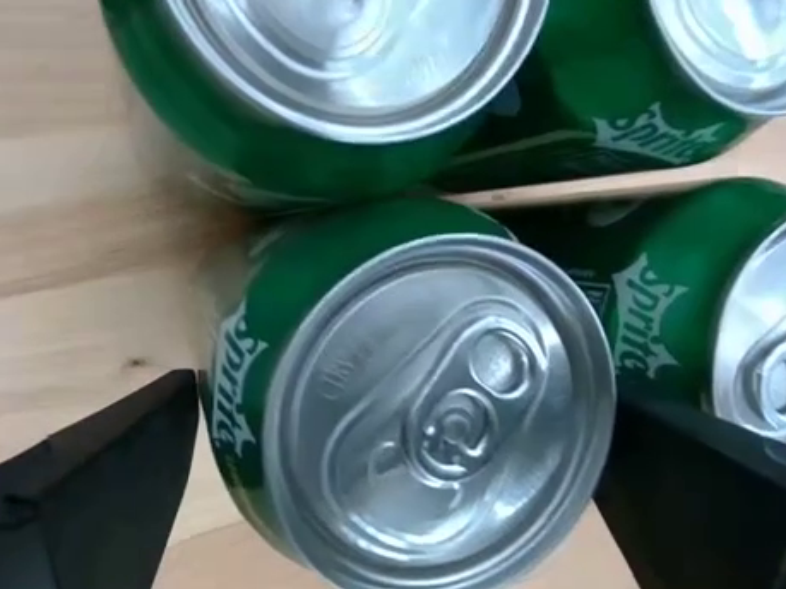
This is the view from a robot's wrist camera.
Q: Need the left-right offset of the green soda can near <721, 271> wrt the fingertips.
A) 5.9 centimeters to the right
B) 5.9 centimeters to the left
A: A
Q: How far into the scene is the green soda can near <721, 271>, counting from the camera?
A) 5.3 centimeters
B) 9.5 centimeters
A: B
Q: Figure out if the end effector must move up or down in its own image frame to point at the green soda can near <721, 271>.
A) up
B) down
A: A
